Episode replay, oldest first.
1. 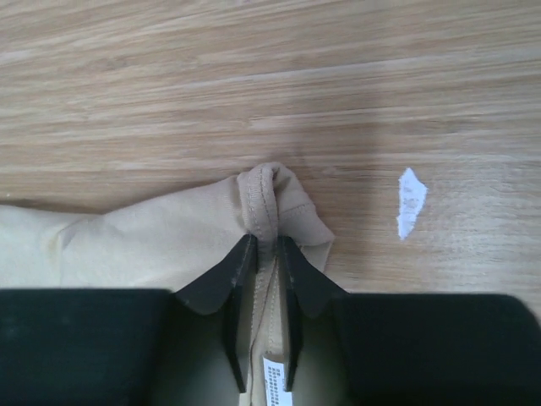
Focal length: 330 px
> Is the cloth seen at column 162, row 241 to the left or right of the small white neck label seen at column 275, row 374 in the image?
Left.
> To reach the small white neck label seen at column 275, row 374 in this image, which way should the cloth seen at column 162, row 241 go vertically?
Down.
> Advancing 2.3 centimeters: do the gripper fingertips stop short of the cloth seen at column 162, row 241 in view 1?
Nope.
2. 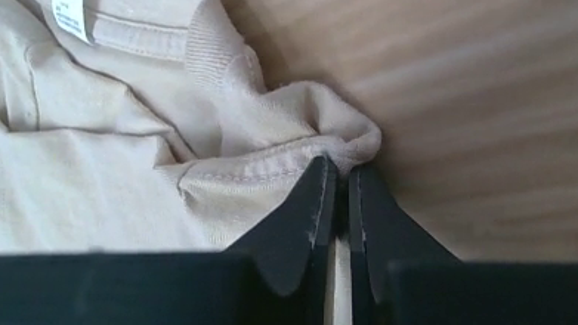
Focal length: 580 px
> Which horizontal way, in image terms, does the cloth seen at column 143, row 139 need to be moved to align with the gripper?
Right.
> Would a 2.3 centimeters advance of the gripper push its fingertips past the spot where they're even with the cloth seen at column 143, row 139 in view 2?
Nope.
